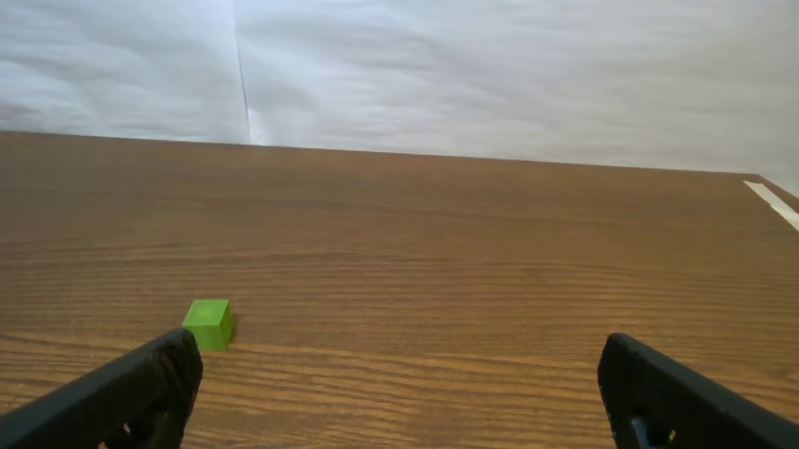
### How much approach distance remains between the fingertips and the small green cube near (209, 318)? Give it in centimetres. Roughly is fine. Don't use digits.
Fifteen centimetres.

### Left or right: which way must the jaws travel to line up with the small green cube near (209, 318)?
Left.

